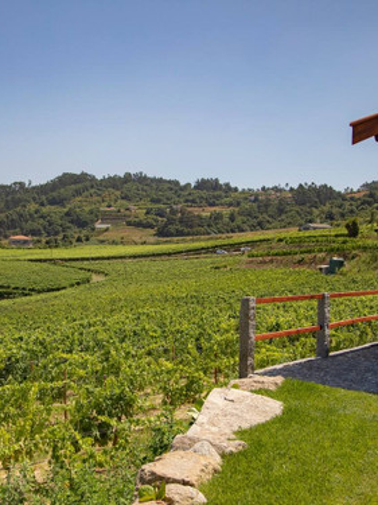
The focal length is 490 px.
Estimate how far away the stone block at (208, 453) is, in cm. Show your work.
Opposite edges: (191, 447), (222, 462)
True span ≈ 33.4 cm
Apparent span = sqrt((222 - 191)^2 + (462 - 447)^2) = 34 px
Distance from the camera = focal length * true span / apparent span = 490 * 33.4 / 34 = 481.4 cm
